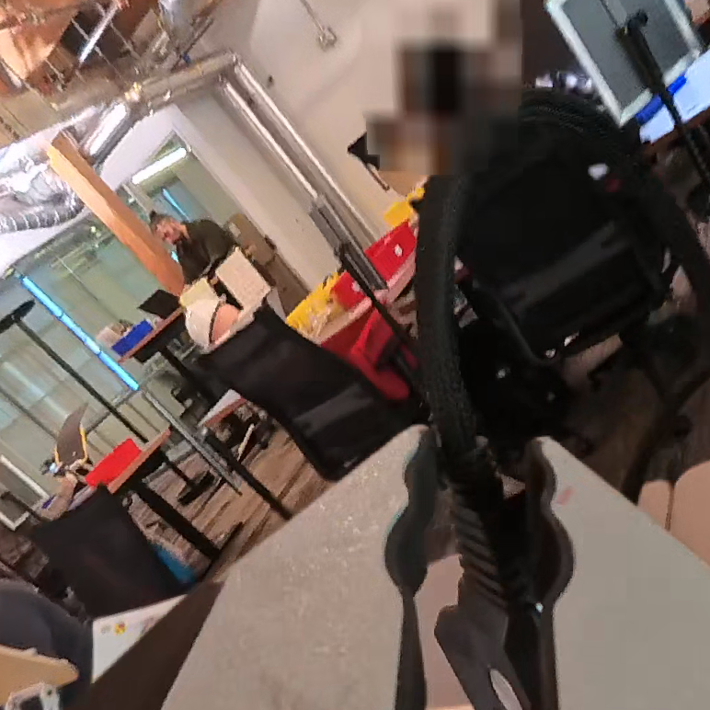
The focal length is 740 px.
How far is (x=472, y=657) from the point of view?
158 mm

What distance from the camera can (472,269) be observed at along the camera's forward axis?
2.266m

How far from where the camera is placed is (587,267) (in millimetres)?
2173

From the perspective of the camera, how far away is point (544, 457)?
0.386ft

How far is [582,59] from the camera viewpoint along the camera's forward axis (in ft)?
5.836

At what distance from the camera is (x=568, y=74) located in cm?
193.1
